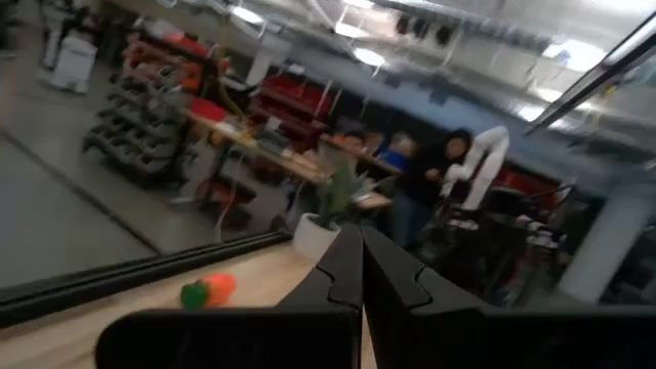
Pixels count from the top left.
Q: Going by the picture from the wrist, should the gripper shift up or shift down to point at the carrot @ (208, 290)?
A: down
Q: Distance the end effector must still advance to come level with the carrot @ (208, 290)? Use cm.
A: 25.4
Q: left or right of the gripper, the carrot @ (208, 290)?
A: left
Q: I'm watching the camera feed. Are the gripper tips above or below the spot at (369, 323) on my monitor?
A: above
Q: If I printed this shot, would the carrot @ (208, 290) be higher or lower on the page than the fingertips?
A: lower
